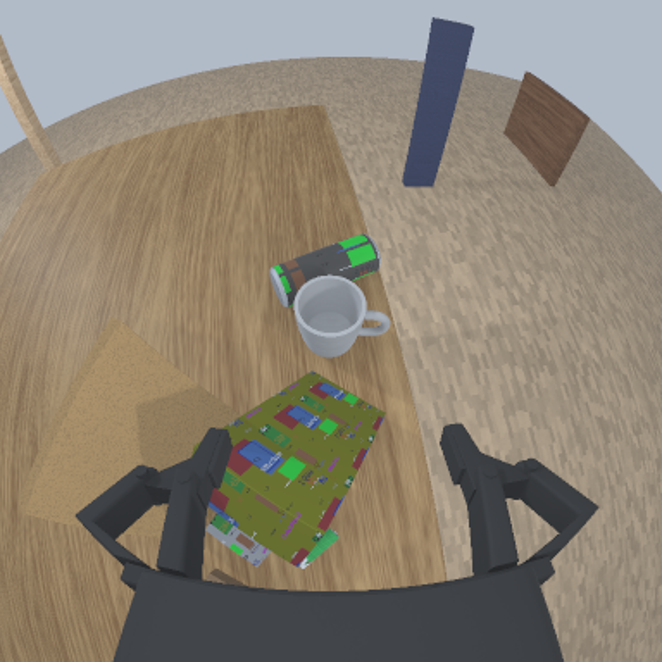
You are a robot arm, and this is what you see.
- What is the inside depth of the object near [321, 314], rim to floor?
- 2.4 inches.
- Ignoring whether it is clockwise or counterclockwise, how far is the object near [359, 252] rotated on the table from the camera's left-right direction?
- 27°.
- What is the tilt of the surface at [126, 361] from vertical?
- 16°.
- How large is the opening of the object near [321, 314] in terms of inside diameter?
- 2.6 inches.
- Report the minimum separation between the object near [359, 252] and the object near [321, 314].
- 0.4 inches.
